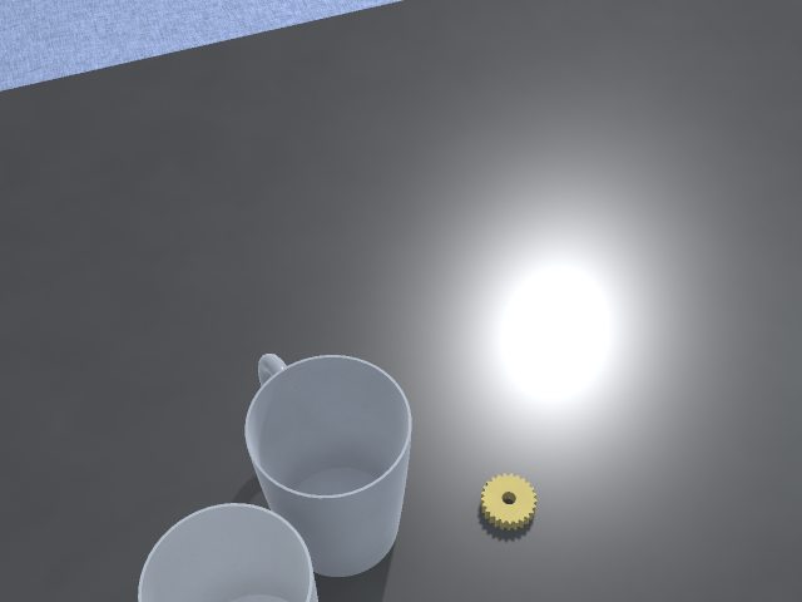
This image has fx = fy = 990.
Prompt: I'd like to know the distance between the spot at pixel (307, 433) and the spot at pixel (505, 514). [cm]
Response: 12.8 centimetres

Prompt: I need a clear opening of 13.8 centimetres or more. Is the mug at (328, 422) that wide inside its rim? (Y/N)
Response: N

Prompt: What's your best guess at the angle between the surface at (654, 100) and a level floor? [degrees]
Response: 0°

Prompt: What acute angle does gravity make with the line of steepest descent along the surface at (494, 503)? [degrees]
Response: 90°

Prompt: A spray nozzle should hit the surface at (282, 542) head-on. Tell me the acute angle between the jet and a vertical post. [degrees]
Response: 90°

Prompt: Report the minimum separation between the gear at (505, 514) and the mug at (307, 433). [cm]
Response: 5.0 centimetres

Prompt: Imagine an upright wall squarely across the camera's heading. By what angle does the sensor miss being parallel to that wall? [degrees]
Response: 51°

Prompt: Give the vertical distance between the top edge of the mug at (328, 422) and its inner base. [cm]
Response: 10.9 centimetres

